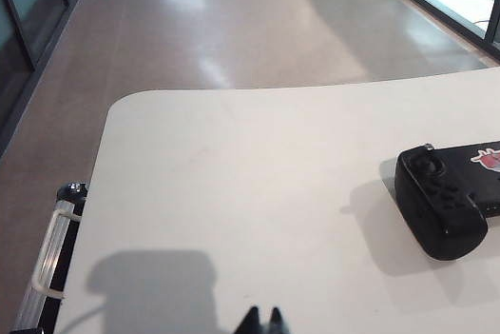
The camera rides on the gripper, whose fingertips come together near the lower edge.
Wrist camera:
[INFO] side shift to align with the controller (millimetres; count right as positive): 127
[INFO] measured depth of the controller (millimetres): 357
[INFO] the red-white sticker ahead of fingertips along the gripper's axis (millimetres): 287
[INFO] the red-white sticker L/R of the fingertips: right
